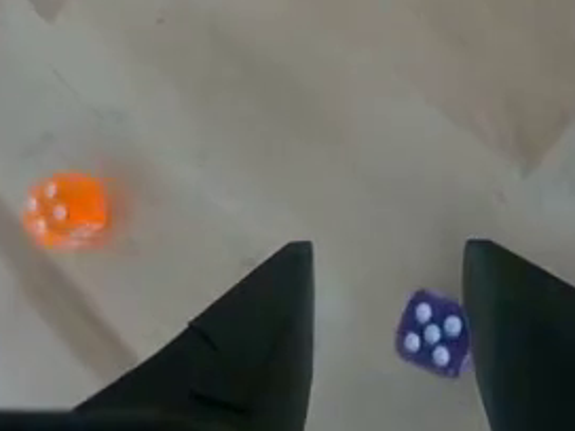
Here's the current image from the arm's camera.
If this photo were rotated 180 degrees, would the tiny orange die located at (66, 212) end up to the right or left of the tiny purple die located at (434, 330)? -> right
Suppose the photo fades out column by column, beginning on the left. Is the tiny purple die located at (434, 330) gone before the middle of the picture? -> no
